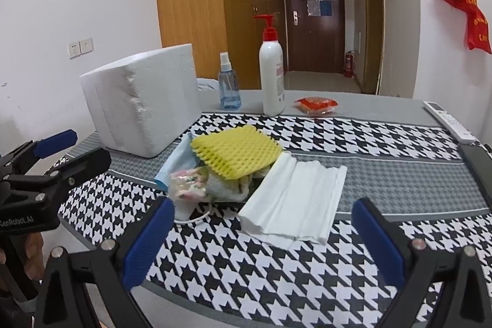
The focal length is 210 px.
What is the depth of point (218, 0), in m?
1.236
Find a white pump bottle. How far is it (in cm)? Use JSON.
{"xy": [271, 73], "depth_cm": 38.4}
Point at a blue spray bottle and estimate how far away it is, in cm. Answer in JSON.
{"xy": [229, 87], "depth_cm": 45.5}
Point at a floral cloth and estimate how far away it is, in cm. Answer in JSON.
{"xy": [189, 183], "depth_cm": 20.8}
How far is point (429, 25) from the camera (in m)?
0.857
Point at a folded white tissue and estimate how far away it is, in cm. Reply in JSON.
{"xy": [297, 196], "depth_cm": 22.7}
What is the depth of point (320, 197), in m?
0.227
